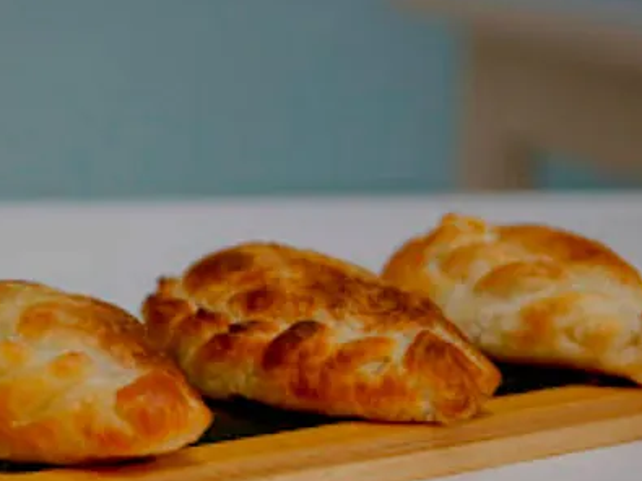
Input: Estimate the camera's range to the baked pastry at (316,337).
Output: Approximately 35.2 inches.
